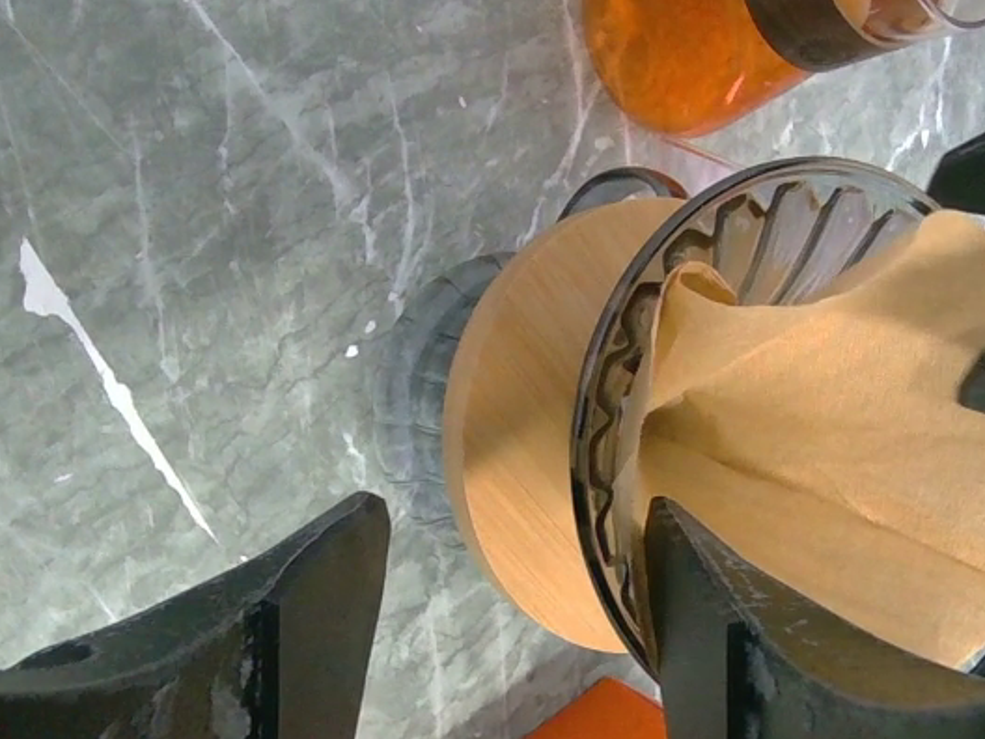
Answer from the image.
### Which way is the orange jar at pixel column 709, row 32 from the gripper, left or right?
Should be right.

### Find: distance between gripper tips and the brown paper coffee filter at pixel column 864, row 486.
About 8.2 centimeters.

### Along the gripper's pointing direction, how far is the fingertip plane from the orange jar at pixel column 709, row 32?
19.1 centimeters in the pointing direction.

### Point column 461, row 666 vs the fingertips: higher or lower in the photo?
Point column 461, row 666 is lower in the photo.

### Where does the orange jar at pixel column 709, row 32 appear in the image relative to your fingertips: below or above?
In the image, the orange jar at pixel column 709, row 32 is above the fingertips.

